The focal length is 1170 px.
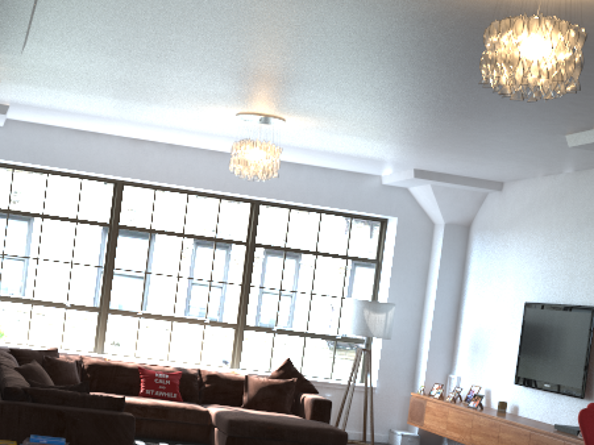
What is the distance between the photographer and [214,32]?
7150mm

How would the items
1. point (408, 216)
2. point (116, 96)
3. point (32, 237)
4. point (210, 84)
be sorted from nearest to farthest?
1. point (210, 84)
2. point (116, 96)
3. point (32, 237)
4. point (408, 216)

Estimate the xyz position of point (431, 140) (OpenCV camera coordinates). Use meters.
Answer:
(1.16, -0.70, 10.32)

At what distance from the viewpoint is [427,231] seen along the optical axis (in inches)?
530

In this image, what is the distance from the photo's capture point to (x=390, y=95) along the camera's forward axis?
8497 mm

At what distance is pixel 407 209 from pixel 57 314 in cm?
411

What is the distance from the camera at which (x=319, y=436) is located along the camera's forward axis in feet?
34.6

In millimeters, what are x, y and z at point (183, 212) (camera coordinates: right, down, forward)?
(-1270, -108, 13079)

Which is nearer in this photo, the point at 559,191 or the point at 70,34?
the point at 70,34

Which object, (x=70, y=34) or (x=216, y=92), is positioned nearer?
(x=70, y=34)

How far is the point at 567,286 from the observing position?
36.0 ft

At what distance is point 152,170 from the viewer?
41.4 feet

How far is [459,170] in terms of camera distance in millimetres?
12067

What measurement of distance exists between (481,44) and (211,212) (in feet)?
22.4

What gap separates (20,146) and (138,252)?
5.69 feet

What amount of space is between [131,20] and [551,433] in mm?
5164

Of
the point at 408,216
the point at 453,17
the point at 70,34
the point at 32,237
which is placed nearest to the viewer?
the point at 453,17

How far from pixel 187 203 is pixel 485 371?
12.3ft

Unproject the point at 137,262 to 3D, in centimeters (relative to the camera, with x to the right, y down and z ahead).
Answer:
(-177, 44, 1288)

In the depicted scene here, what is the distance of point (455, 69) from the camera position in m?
7.41

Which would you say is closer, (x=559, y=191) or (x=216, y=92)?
(x=216, y=92)

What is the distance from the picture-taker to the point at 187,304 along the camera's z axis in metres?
13.0

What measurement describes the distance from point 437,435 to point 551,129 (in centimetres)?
503
